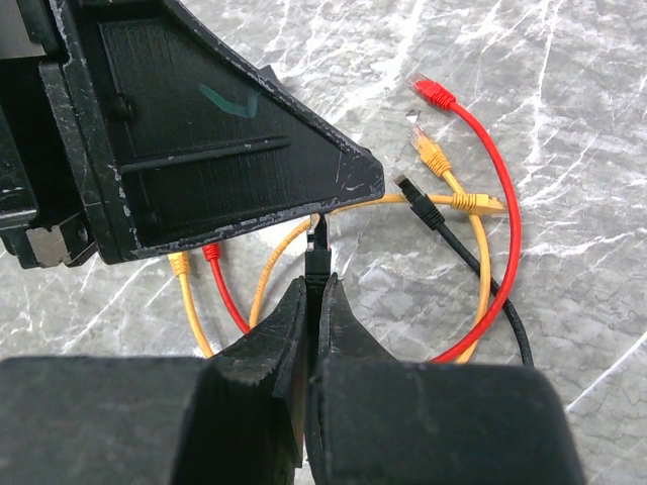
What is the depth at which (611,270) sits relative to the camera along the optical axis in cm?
24.8

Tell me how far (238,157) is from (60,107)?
0.043m

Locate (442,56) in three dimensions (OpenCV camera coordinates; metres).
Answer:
(0.090, -0.149, 0.320)

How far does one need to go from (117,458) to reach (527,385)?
1.28 inches

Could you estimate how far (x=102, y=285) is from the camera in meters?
0.347

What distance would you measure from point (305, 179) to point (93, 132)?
57 mm

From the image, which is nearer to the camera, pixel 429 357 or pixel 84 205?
pixel 84 205

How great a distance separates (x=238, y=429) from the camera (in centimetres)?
4.6

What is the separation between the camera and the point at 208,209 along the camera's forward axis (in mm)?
114

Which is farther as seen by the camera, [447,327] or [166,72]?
[447,327]

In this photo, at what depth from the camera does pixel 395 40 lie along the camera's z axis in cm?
33.5

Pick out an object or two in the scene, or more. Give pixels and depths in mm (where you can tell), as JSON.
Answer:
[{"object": "yellow cable", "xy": [182, 268]}, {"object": "black plug", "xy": [316, 248], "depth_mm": 140}, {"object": "red cable", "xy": [214, 258]}]

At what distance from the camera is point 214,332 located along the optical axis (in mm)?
307

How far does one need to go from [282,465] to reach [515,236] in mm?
215

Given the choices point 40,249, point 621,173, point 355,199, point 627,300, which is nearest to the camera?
point 40,249

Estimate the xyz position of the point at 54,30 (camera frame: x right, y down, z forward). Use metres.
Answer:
(-0.061, -0.046, 0.086)

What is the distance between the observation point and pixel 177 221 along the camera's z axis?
111 millimetres

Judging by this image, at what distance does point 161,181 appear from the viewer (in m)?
0.107
